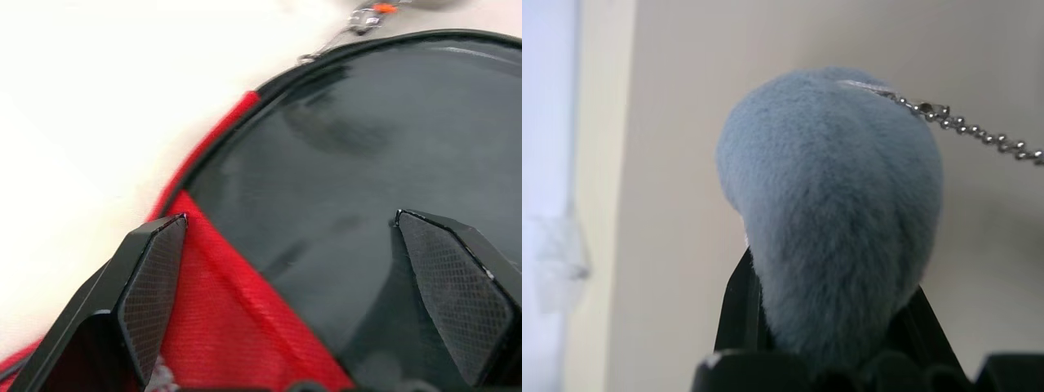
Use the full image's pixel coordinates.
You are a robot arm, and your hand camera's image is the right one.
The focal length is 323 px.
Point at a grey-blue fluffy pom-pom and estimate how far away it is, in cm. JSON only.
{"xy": [836, 204], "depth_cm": 5.6}
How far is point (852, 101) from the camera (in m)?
0.069
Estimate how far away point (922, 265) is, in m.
0.065
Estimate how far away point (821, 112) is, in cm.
6.4
